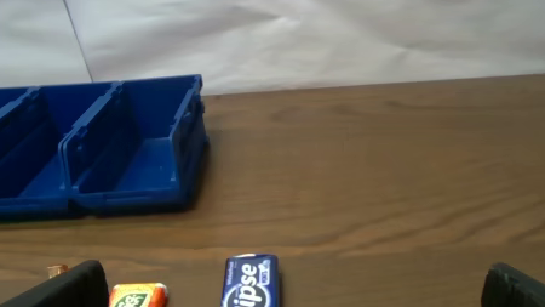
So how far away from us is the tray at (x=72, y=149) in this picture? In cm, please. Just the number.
36.7
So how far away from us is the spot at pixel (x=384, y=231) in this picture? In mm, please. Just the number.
345
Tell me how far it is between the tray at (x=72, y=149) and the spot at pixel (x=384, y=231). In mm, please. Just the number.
288
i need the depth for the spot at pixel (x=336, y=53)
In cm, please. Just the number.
58.6
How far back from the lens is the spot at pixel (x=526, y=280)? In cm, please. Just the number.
8.2
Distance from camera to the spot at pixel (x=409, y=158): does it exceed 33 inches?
nope
